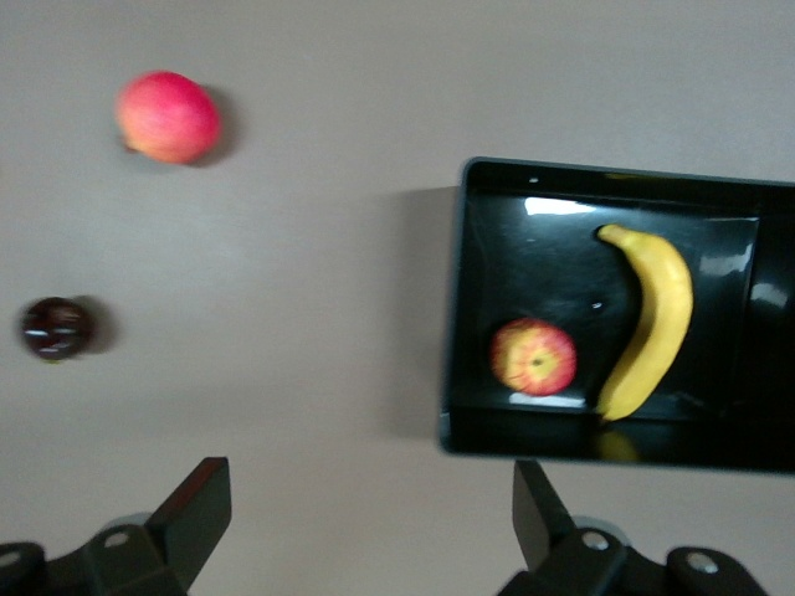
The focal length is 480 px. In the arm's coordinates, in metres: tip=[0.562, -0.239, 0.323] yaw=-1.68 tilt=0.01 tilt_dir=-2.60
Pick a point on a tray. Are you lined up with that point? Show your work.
Tray: at (531, 260)
Going straight down, the gripper lands at: (390, 334)
Offset right in the image ≈ 0.141 m
Offset up in the image ≈ 0.073 m
Image right, in the arm's axes = (cos(yaw), sin(yaw)) = (cos(-1.68), sin(-1.68)) = (-0.109, -0.994)
Image up, in the arm's axes = (-sin(yaw), cos(yaw)) = (0.994, -0.109)
Move = offset right * image right + offset up * image up = 0.141 * (-0.109, -0.994) + 0.073 * (0.994, -0.109) = (0.057, -0.148) m
New position = tip + move = (0.562, -0.239) + (0.057, -0.148) = (0.619, -0.387) m
Length of the move = sqrt(0.057^2 + (-0.148)^2) = 0.159 m
Lined up (within 0.02 m)? 0.159 >= 0.02, so no
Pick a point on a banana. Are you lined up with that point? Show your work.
Banana: at (658, 263)
Going straight down, the gripper lands at: (390, 334)
Offset right in the image ≈ 0.251 m
Offset up in the image ≈ 0.068 m
Image right, in the arm's axes = (cos(yaw), sin(yaw)) = (cos(-1.68), sin(-1.68)) = (-0.109, -0.994)
Image up, in the arm's axes = (-sin(yaw), cos(yaw)) = (0.994, -0.109)
Move = offset right * image right + offset up * image up = 0.251 * (-0.109, -0.994) + 0.068 * (0.994, -0.109) = (0.040, -0.257) m
New position = tip + move = (0.562, -0.239) + (0.040, -0.257) = (0.602, -0.496) m
Length of the move = sqrt(0.040^2 + (-0.257)^2) = 0.260 m
Lined up (within 0.02 m)? 0.260 >= 0.02, so no
